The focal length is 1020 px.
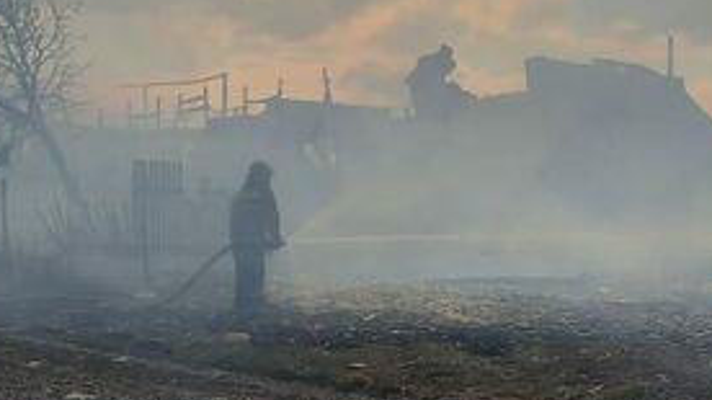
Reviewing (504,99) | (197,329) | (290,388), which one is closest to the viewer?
(290,388)

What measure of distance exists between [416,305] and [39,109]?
1316cm

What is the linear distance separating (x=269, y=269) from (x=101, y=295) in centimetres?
613

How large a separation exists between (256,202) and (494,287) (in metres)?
6.55

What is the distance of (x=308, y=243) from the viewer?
30.9 m

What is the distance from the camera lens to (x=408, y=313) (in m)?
13.4

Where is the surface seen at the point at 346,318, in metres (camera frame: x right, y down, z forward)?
(-0.11, 1.51, 12.87)

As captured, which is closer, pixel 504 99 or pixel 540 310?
pixel 540 310

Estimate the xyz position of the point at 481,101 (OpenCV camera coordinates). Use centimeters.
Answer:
(552, -429, 4543)

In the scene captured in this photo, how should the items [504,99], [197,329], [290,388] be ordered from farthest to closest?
[504,99]
[197,329]
[290,388]

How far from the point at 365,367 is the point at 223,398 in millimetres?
1810

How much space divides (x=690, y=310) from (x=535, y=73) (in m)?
31.3

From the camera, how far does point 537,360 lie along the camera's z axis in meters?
9.90

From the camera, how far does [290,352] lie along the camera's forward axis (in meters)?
10.7

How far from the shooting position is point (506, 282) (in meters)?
19.9

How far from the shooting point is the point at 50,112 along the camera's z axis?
81.2 ft

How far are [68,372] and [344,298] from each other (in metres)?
6.30

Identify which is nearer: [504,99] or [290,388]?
[290,388]

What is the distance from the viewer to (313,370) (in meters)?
9.76

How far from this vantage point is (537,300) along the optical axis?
15.3 meters

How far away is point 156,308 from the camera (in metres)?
14.3

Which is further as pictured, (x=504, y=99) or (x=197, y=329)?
(x=504, y=99)

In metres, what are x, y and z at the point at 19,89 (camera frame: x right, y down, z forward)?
(-7.87, -2.57, 23.99)
